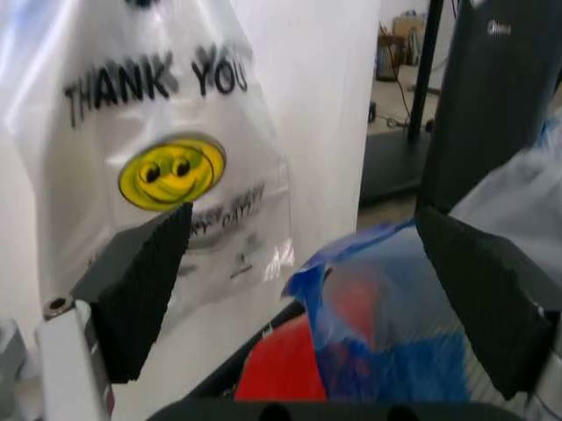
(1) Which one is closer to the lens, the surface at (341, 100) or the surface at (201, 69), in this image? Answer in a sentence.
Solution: Looking at the surface at (341, 100) and the surface at (201, 69), what sits nearer the lens is the surface at (201, 69).
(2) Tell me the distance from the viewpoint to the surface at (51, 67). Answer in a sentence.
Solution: The camera sees the surface at (51, 67) at a depth of 22.0 centimetres.
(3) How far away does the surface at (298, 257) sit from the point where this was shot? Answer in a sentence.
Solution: Along the camera's viewing axis, the surface at (298, 257) is 62.1 centimetres out.
